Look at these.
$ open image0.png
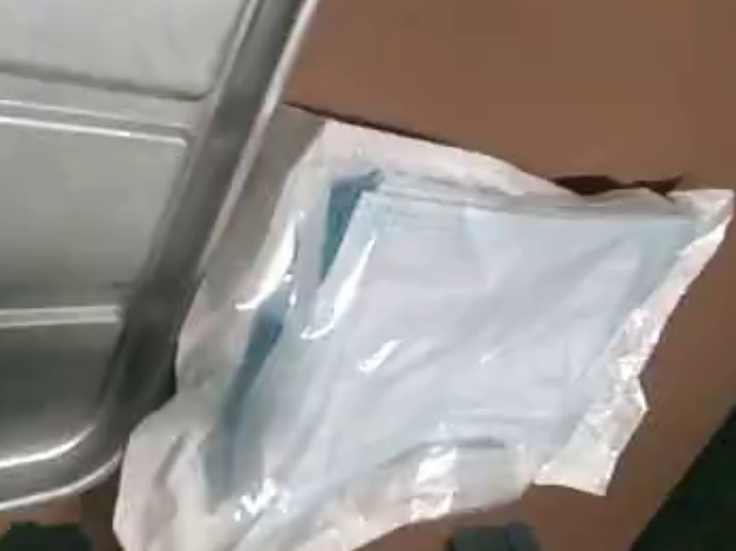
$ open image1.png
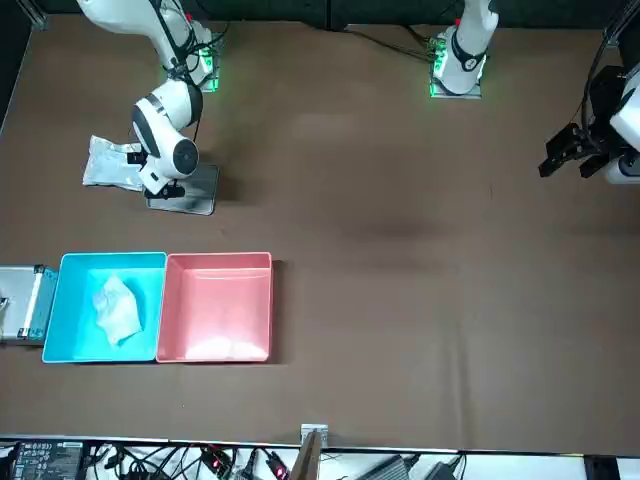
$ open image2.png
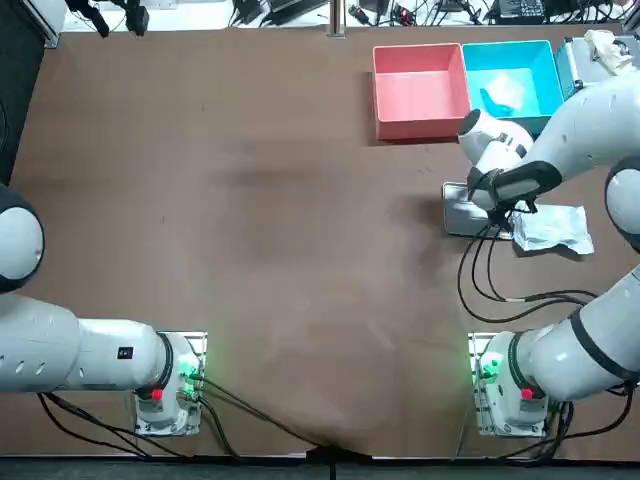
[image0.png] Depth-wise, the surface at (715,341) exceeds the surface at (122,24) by 15 in.
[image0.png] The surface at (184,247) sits 7 in from the camera.
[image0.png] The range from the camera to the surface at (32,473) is 7 in.
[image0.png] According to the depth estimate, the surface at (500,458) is 11 in from the camera.
